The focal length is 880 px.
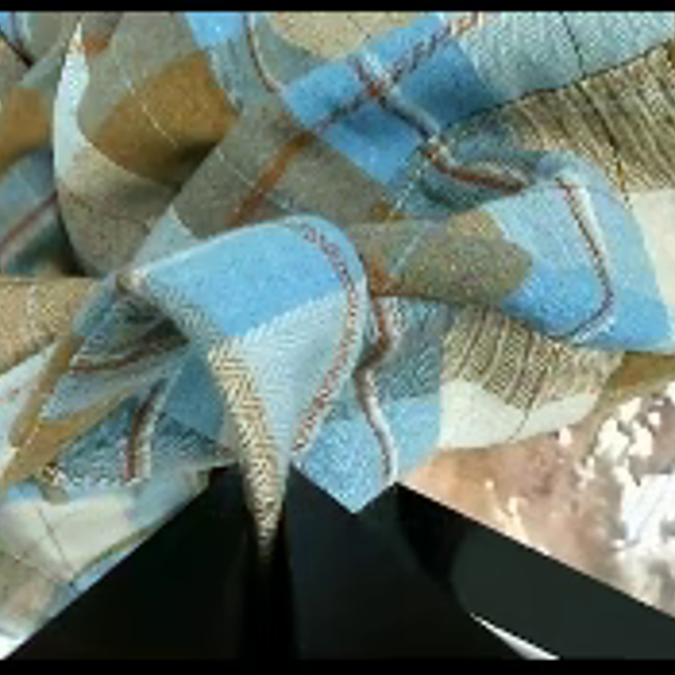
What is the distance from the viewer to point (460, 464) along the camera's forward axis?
358mm

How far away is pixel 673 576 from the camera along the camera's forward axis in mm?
353

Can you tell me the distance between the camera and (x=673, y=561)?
35.3 centimetres

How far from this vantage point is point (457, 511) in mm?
359

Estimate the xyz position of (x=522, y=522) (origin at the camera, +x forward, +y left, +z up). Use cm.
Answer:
(35.8, -7.4, -7.4)

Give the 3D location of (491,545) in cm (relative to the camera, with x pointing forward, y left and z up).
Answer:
(35.9, -6.2, -8.4)

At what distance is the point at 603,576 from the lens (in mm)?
356

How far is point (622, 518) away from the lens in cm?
35.4

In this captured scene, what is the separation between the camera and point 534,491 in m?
0.36

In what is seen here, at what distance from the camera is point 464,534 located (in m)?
0.36

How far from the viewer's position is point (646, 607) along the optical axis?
35.4 centimetres
